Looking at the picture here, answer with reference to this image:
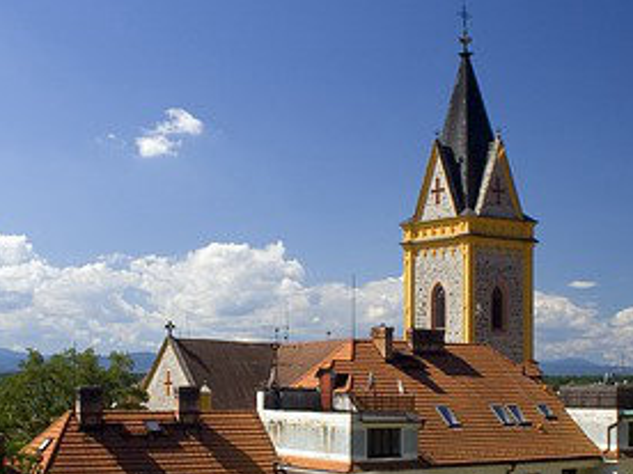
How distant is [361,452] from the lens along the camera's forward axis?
2089 centimetres

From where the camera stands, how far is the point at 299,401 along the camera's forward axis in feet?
77.9

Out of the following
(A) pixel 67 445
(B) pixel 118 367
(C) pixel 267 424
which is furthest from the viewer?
(B) pixel 118 367

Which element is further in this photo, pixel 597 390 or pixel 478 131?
pixel 478 131

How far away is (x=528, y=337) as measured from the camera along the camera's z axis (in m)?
47.5

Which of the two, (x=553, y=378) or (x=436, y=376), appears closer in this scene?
(x=436, y=376)

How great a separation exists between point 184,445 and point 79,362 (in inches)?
517

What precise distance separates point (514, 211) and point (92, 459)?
32.8m

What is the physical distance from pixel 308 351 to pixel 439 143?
16377 mm

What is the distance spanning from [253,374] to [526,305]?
50.9 ft

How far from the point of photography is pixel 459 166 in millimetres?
49181

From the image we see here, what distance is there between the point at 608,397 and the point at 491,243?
2109 cm

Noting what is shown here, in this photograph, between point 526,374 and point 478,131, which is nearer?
point 526,374

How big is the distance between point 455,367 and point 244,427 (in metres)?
7.58

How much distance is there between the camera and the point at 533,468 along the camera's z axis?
24.9m

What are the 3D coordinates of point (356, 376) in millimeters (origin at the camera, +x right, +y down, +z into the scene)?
(1066, 3794, 25135)

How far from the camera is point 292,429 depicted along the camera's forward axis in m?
22.6

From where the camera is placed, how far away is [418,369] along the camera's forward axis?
27162 mm

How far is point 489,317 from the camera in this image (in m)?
46.8

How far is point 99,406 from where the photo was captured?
21183 millimetres

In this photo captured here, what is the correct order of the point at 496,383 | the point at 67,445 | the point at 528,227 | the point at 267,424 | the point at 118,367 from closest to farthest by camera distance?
the point at 67,445, the point at 267,424, the point at 496,383, the point at 118,367, the point at 528,227

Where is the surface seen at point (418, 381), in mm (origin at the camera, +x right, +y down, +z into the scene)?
(2861, 4115, 26536)

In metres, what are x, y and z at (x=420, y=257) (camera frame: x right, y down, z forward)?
(5.34, 1.14, 49.22)
